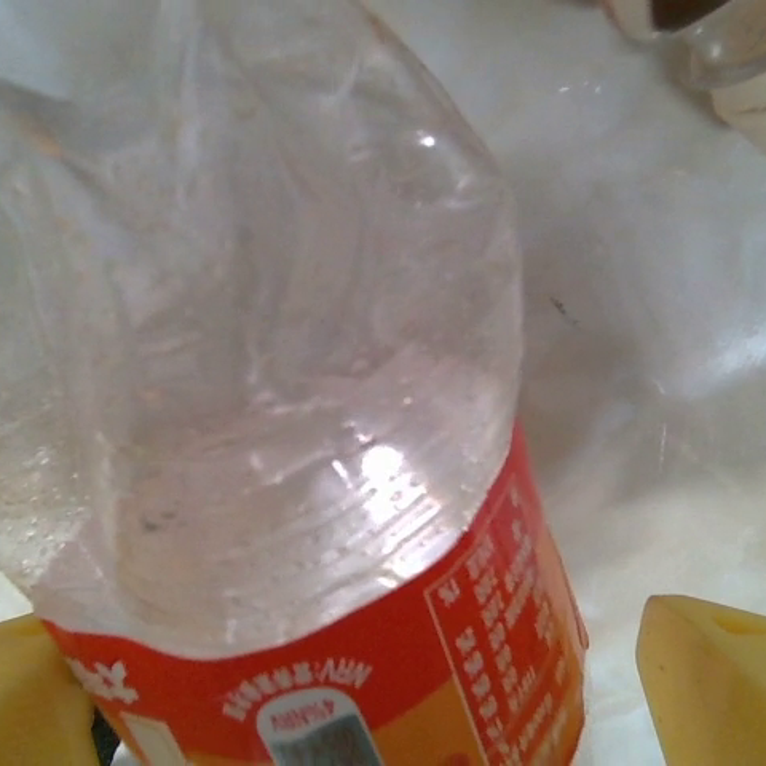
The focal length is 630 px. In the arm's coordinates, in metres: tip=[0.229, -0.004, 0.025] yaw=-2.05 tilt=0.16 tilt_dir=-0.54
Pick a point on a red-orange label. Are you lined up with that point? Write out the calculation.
Red-orange label: at (401, 663)
Where the gripper would land: (386, 552)
Gap right in the image ≈ 0.001 m
Gap up in the image ≈ 0.015 m, after correcting for the viewing angle (in raw pixels, the point is below the landing spot)
Image right, in the arm's axes = (cos(yaw), sin(yaw)) = (cos(-2.05), sin(-2.05)) = (-0.461, -0.887)
Image up, in the arm's axes = (-sin(yaw), cos(yaw)) = (0.887, -0.461)
Move = gap right * image right + gap up * image up = 0.001 * (-0.461, -0.887) + 0.015 * (0.887, -0.461) = (0.013, -0.008) m
Target = tip + move = (0.229, -0.004) + (0.013, -0.008) = (0.242, -0.012) m
Distance to move = sqrt(0.013^2 + (-0.008)^2) = 0.015 m
Lined up (within 0.02 m)? 0.015 < 0.02, so yes
